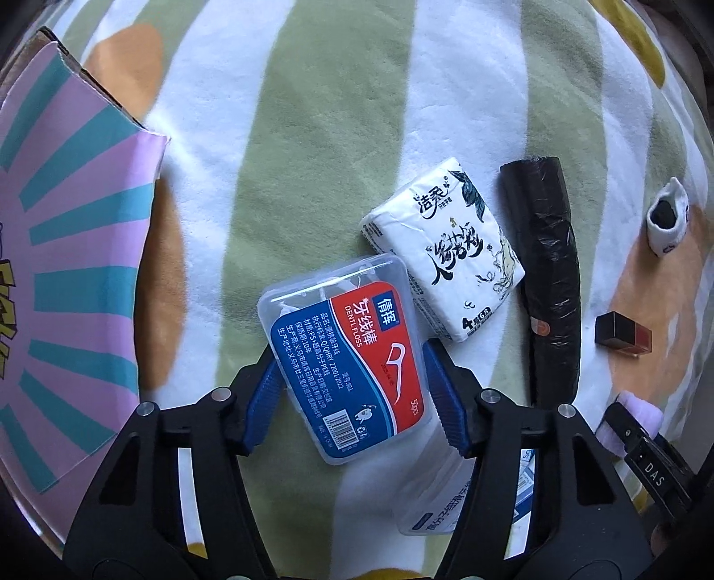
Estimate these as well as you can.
distance camera the spot at (351,46)
I need it in centimeters.

Close to 10.8 centimetres.

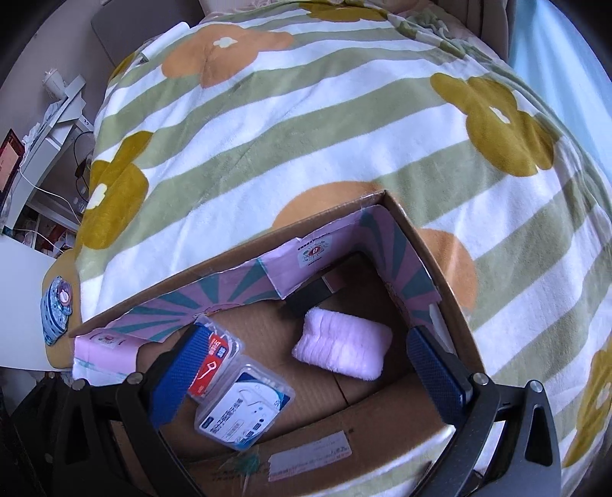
distance camera the spot at (171,141)
I need it in centimeters.

Close to 30.4 centimetres.

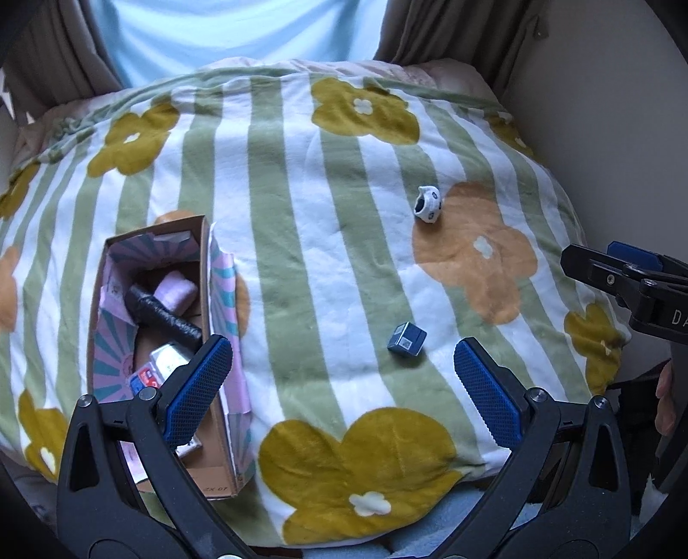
distance camera the spot at (440,212)
I need it in centimeters.

Close to 50.3 centimetres.

